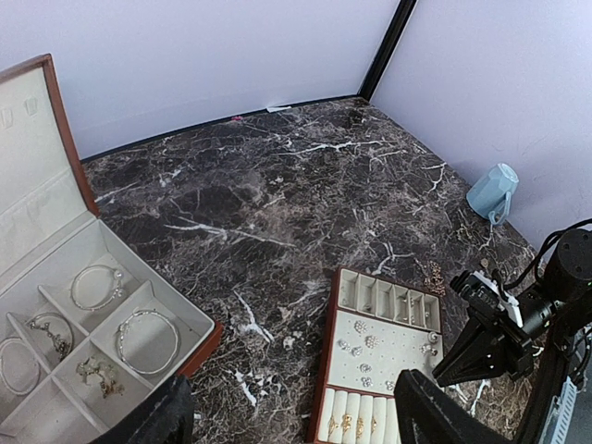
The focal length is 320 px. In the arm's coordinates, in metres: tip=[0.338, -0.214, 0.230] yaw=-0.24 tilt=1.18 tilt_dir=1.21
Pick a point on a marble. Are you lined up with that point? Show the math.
Marble: pixel (247, 208)
Where the gripper would land, going straight down: (228, 434)
Offset right in the image ≈ -0.001 m
Offset up in the image ≈ 0.288 m
Image right, in the arm's axes = (cos(yaw), sin(yaw)) = (cos(-0.24), sin(-0.24)) = (0.971, -0.238)
Image up, in the arm's axes = (-sin(yaw), cos(yaw)) = (0.238, 0.971)
Move = offset right × image right + offset up × image up = -0.001 × (0.971, -0.238) + 0.288 × (0.238, 0.971) = (0.068, 0.280) m
New position = tip + move = (0.338, -0.214) + (0.068, 0.280) = (0.406, 0.066) m
Length of the move = √(0.068² + 0.280²) = 0.288 m
Lined up (within 0.02 m)? 0.288 ≥ 0.02, so no
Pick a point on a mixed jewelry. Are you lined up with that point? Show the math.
Mixed jewelry: pixel (117, 291)
Where the gripper would land, going straight down: (228, 434)
Offset right in the image ≈ -0.132 m
Offset up in the image ≈ 0.127 m
Image right, in the arm's axes = (cos(yaw), sin(yaw)) = (cos(-0.24), sin(-0.24)) = (0.971, -0.238)
Image up, in the arm's axes = (-sin(yaw), cos(yaw)) = (0.238, 0.971)
Move = offset right × image right + offset up × image up = -0.132 × (0.971, -0.238) + 0.127 × (0.238, 0.971) = (-0.098, 0.155) m
New position = tip + move = (0.338, -0.214) + (-0.098, 0.155) = (0.240, -0.059) m
Length of the move = √((-0.098)² + 0.155²) = 0.183 m
Lined up (within 0.02 m)? 0.183 ≥ 0.02, so no
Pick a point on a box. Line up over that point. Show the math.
Box: pixel (54, 236)
Where the gripper would land, going straight down: (228, 434)
Offset right in the image ≈ -0.203 m
Offset up in the image ≈ 0.144 m
Image right, in the arm's axes = (cos(yaw), sin(yaw)) = (cos(-0.24), sin(-0.24)) = (0.971, -0.238)
Image up, in the arm's axes = (-sin(yaw), cos(yaw)) = (0.238, 0.971)
Move = offset right × image right + offset up × image up = -0.203 × (0.971, -0.238) + 0.144 × (0.238, 0.971) = (-0.163, 0.188) m
New position = tip + move = (0.338, -0.214) + (-0.163, 0.188) = (0.175, -0.026) m
Length of the move = √((-0.163)² + 0.188²) = 0.249 m
Lined up to begin with (within 0.02 m)? 0.249 ≥ 0.02, so no
